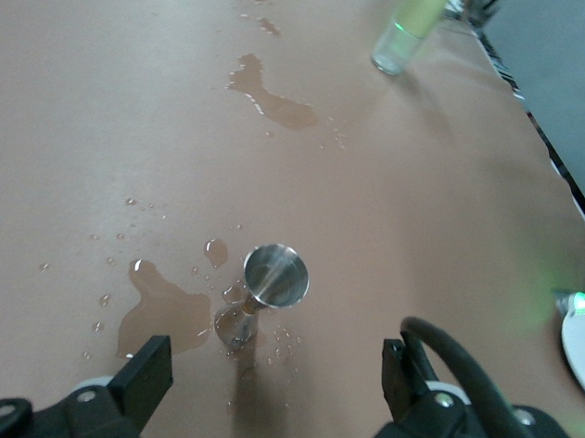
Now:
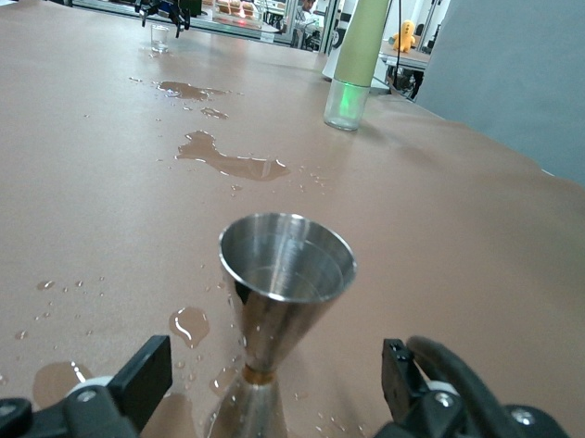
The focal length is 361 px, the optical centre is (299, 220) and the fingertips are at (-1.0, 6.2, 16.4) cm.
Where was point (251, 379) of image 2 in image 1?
[245, 309]
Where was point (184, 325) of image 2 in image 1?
[212, 251]
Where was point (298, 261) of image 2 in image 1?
[286, 269]
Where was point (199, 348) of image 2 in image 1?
[219, 269]
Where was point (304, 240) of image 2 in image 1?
[292, 261]
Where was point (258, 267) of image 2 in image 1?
[261, 264]
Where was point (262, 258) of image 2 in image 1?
[265, 261]
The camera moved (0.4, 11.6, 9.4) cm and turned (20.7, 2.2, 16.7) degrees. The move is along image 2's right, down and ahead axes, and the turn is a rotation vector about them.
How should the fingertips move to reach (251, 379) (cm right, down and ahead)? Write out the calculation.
In image 1: (245, 309)
Lens distortion: small
Without the rotation = (245, 309) rotated by (-20.7, -2.2, -16.7) degrees = (274, 485)
Shift in y = 485 − 379 = 106 px
Pixels from centre = 485 − 220 = 265 px
Depth = (focal length × move down − pixels from centre × move ahead) ÷ shift = (361 × 11.6 − 265 × 9.4) ÷ 106 = (4187.6 − 2491) ÷ 106 = 1696.6 ÷ 106 = 16.0 cm
Right of the camera = (x − centre x) × depth ÷ focal length = (251 − 299) × 16.0 ÷ 361 = -2.1 cm
Down from the camera = (y − centre y) × depth ÷ focal length = (379 − 220) × 16.0 ÷ 361 = 7.0 cm
From the fingertips = (right, down, depth) − fingertips = (-2.1, 7.0, 16.0) − (-1.0, 6.2, 16.4) = (-1.1, 0.8, -0.4) cm
Between the fingers? yes
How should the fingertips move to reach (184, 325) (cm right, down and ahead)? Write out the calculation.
In image 1: (212, 251)
Lens distortion: small
Without the rotation = (212, 251) rotated by (-20.7, -2.2, -16.7) degrees = (221, 423)
Shift in y = 423 − 325 = 98 px
Pixels from centre = 423 − 220 = 203 px
Depth = (focal length × move down − pixels from centre × move ahead) ÷ shift = (361 × 11.6 − 203 × 9.4) ÷ 98 = (4187.6 − 1908.2) ÷ 98 = 2279.4 ÷ 98 = 23.3 cm
Right of the camera = (x − centre x) × depth ÷ focal length = (184 − 299) × 23.3 ÷ 361 = -7.4 cm
Down from the camera = (y − centre y) × depth ÷ focal length = (325 − 220) × 23.3 ÷ 361 = 6.8 cm
From the fingertips = (right, down, depth) − fingertips = (-7.4, 6.8, 23.3) − (-1.0, 6.2, 16.4) = (-6.4, 0.6, 6.9) cm
Between the fingers? no
